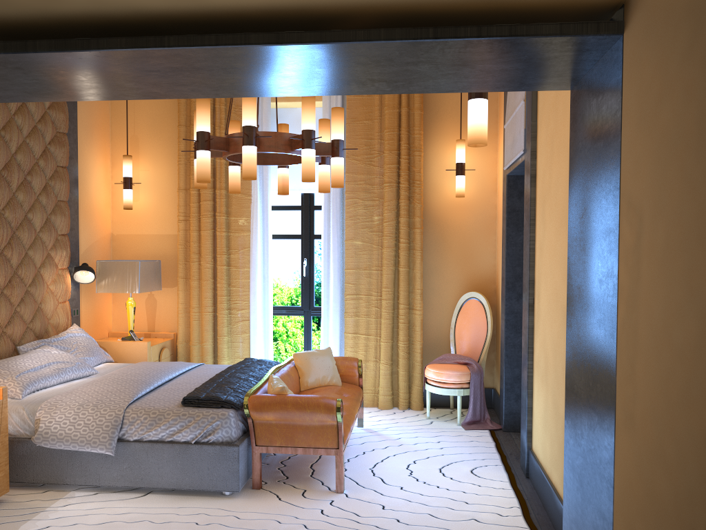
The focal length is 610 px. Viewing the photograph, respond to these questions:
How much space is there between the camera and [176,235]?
624 cm

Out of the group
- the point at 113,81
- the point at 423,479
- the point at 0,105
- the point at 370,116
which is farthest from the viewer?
the point at 370,116

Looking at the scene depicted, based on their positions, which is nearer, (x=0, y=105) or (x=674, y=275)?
(x=674, y=275)

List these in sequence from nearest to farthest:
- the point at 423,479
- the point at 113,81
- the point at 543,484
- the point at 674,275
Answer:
the point at 674,275
the point at 113,81
the point at 543,484
the point at 423,479

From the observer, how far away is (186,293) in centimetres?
609

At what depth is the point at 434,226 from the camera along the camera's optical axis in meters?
5.97

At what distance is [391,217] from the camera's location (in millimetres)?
5785

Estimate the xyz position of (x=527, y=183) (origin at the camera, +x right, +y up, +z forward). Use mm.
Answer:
(1179, 633, 4124)

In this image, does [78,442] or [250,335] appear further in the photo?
[250,335]

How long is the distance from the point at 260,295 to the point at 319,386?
1433 mm

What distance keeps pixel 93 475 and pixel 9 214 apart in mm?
2106

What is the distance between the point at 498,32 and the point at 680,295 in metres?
0.88

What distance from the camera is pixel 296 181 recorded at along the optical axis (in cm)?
631

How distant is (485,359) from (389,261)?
1.28 metres

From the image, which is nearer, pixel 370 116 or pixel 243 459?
pixel 243 459

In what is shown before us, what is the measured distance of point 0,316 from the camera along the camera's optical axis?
4.49 metres

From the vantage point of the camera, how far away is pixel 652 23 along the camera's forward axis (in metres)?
1.49

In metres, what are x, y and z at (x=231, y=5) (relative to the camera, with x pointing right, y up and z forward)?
(-0.34, 0.77, 1.72)

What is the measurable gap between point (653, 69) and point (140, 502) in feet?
11.5

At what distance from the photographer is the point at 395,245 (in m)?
5.82

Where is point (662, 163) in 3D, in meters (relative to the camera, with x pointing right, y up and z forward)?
(0.72, 0.26, 1.42)

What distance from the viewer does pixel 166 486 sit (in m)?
3.75

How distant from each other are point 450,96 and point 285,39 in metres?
4.41
